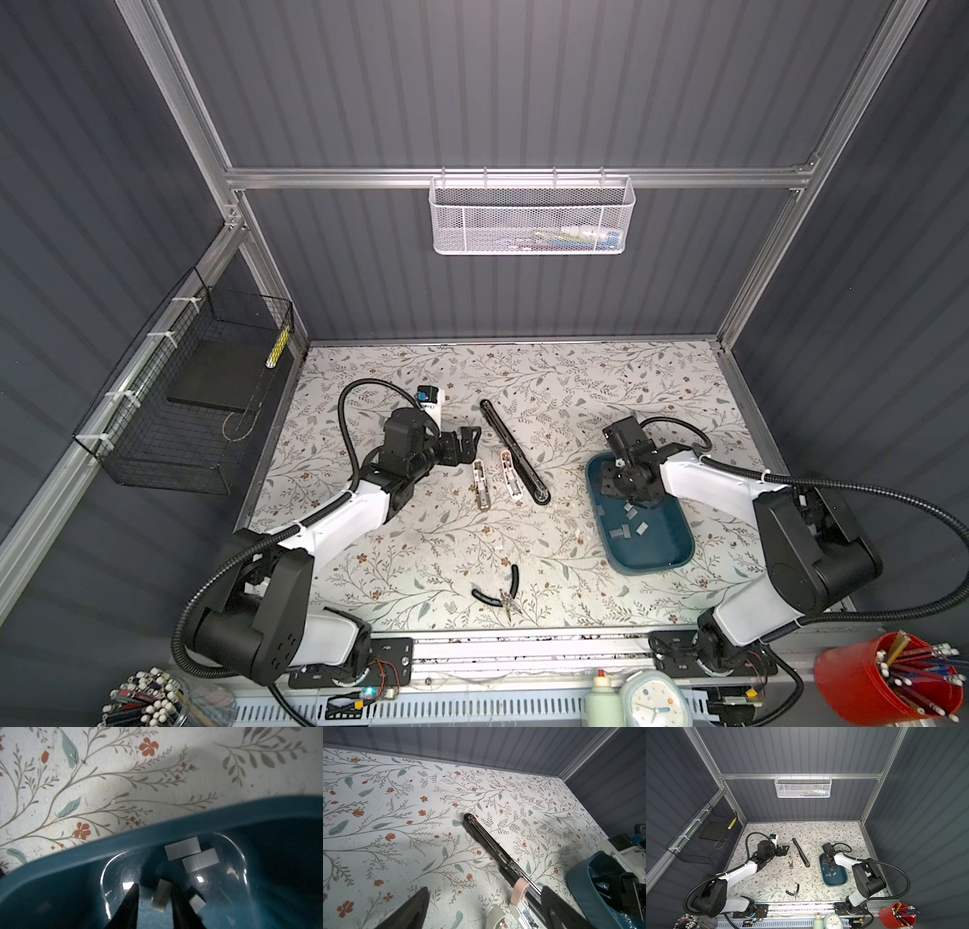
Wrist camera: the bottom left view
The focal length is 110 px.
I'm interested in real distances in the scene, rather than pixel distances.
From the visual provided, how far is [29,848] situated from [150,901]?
0.417 feet

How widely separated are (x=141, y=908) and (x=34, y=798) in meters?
0.14

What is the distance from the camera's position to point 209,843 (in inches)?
3.59

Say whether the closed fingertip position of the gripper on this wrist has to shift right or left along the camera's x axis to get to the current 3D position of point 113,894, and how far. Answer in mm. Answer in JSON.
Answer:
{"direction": "left", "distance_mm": 37}

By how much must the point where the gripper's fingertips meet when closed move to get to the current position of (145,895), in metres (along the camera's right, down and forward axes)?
(-0.008, 0.009, 0.007)

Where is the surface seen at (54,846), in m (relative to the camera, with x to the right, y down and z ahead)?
(-0.097, 0.019, 0.109)

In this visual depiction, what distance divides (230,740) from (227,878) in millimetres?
104

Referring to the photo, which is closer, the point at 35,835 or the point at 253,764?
the point at 253,764

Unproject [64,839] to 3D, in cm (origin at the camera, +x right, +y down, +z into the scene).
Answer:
(-8.6, 1.2, 10.7)

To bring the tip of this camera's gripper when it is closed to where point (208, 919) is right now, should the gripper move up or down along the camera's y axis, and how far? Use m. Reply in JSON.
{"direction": "down", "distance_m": 0.028}

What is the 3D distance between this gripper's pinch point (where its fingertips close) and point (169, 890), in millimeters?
13

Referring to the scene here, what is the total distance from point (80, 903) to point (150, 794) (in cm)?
9.8

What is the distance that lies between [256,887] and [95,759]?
0.544 feet

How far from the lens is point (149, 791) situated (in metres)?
0.10

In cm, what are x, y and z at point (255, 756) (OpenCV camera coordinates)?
(7.9, -5.0, 8.8)

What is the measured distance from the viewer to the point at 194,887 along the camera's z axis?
97 millimetres

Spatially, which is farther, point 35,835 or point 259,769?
point 35,835

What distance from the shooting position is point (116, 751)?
95 mm

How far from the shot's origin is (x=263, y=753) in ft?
0.29

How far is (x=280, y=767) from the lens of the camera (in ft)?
0.29

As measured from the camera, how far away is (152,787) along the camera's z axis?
3.80 inches

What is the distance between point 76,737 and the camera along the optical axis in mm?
97

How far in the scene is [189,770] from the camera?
93mm

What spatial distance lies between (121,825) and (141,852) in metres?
0.03
